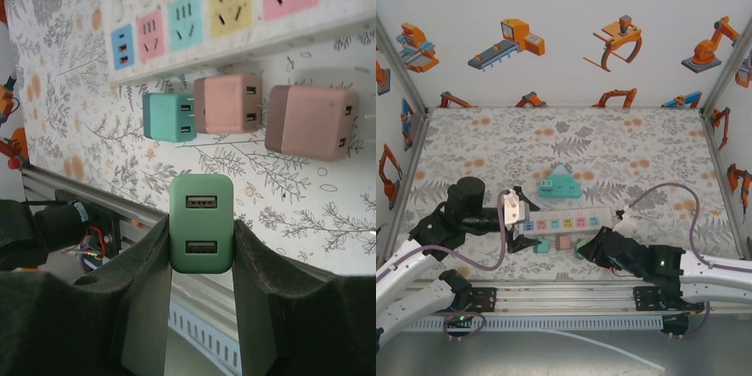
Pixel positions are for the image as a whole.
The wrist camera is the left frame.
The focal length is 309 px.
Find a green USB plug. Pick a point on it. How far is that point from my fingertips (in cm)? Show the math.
Where the fingertips would meet: at (203, 226), depth ≈ 14.9 cm
Green USB plug: at (201, 203), depth ≈ 12.2 cm
Forward = object depth - fingertip depth = 12.2 - 14.9 = -2.7 cm
Right of the fingertips ≈ 0.0 cm
Down from the fingertips ≈ -1.2 cm
Distance = √(forward² + right² + down²) = √((-2.7)² + 0.0² + (-1.2)²) = 3.0 cm
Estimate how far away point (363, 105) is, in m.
0.177
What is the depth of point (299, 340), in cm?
4.0
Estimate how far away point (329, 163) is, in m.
0.197
